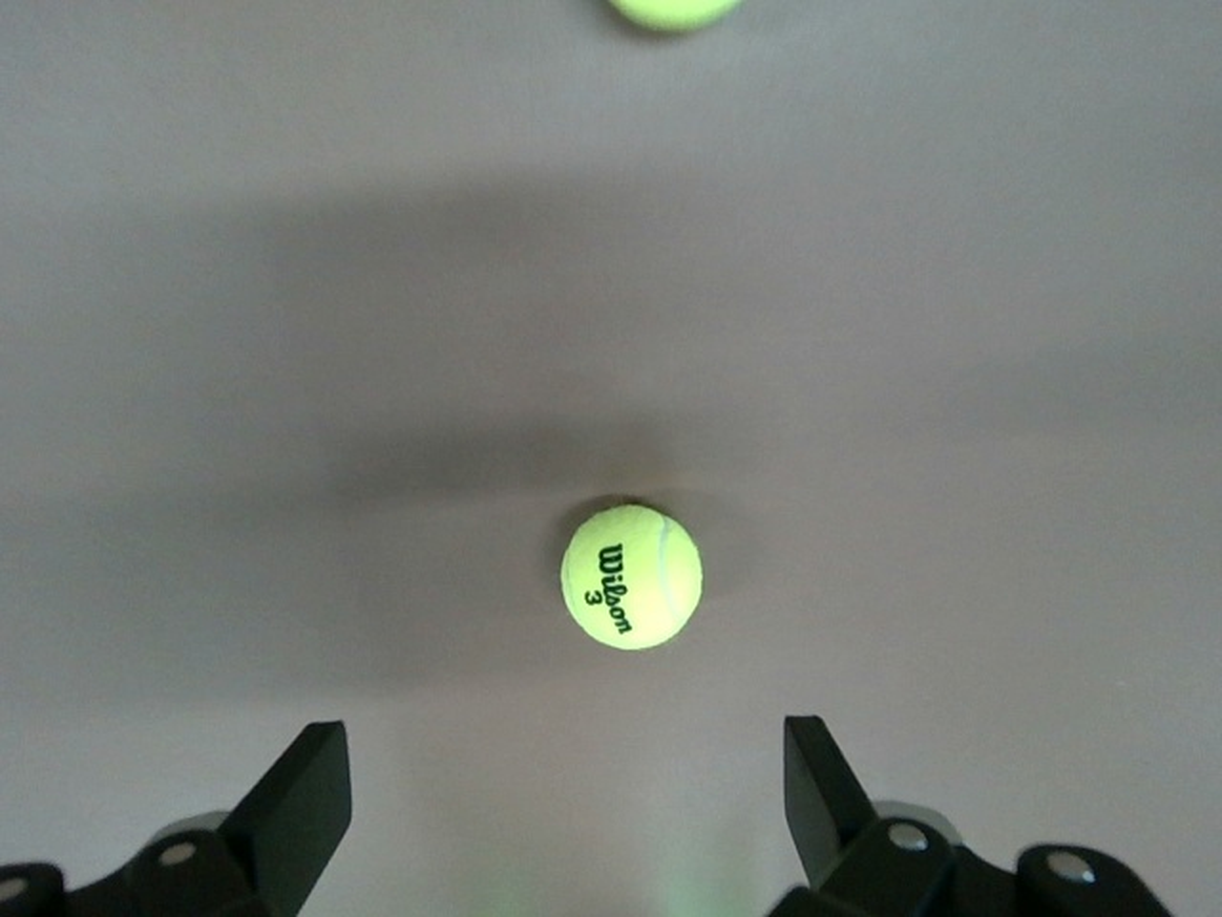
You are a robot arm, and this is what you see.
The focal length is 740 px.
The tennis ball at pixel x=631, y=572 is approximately 64 mm in width.
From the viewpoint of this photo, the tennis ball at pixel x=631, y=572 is 326 mm away.
